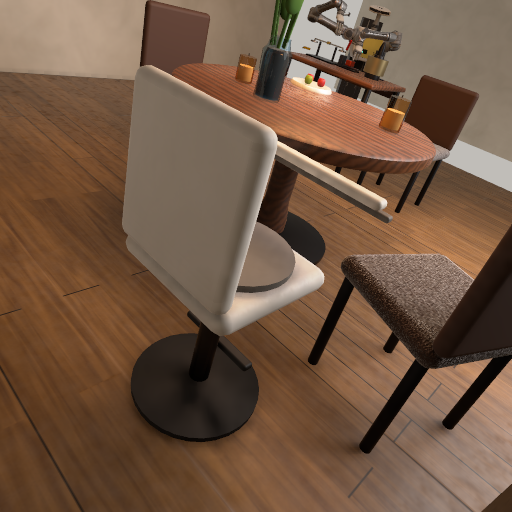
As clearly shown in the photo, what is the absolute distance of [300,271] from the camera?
44.64 inches

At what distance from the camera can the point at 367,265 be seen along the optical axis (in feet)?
4.470

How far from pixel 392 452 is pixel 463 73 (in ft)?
22.024

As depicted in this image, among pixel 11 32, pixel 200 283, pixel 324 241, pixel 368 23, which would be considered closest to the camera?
pixel 200 283

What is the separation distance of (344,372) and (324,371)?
88 millimetres

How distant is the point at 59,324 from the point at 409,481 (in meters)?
1.307

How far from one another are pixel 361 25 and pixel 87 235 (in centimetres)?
357.2

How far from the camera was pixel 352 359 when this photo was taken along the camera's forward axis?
172.5 centimetres

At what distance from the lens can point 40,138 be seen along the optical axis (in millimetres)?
2752

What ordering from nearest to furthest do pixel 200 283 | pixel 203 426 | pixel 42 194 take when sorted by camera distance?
pixel 200 283 < pixel 203 426 < pixel 42 194

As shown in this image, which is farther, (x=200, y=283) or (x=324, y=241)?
(x=324, y=241)

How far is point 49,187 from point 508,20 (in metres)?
6.655

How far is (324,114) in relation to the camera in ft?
6.321

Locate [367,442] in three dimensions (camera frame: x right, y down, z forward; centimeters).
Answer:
(36.4, 60.9, 134.1)

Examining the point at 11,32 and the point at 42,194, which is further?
the point at 11,32

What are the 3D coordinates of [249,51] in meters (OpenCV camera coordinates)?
(-0.088, -2.772, 5.566)

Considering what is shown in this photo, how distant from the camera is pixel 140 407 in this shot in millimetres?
1273

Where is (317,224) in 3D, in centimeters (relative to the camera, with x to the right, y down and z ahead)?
(40.8, -20.9, 272.4)

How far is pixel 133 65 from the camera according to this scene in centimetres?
452.8

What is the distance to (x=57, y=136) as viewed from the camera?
2.847m

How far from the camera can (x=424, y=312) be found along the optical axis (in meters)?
1.212

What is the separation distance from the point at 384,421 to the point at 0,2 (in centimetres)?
423.7

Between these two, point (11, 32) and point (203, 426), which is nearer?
point (203, 426)
